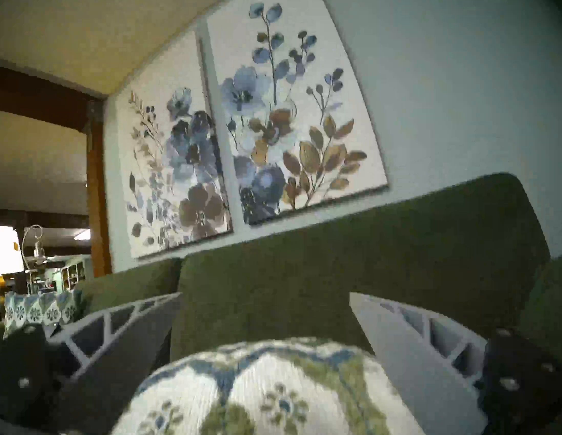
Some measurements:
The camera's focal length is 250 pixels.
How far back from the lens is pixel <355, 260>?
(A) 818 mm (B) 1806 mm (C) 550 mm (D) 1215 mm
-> C
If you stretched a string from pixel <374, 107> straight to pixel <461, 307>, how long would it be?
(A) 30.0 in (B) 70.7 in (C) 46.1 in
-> A
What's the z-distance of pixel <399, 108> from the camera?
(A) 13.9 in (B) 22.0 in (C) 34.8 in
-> C
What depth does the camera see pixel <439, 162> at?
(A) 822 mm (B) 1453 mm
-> A
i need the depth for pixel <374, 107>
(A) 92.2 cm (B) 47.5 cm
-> A
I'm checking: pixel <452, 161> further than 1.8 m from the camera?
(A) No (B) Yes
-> A
